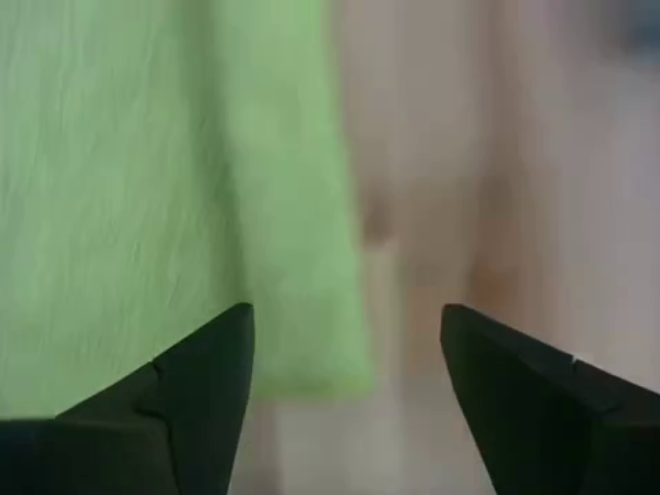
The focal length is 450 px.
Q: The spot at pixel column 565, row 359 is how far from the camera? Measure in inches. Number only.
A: 3.1
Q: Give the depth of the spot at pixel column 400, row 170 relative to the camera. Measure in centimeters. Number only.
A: 16.4
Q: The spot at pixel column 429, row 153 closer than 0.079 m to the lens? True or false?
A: False.
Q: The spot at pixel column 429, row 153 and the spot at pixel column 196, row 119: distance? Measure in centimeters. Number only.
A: 8.8
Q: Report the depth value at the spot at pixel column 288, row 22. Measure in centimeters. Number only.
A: 16.0
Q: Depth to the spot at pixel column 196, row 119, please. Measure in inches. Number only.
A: 6.6
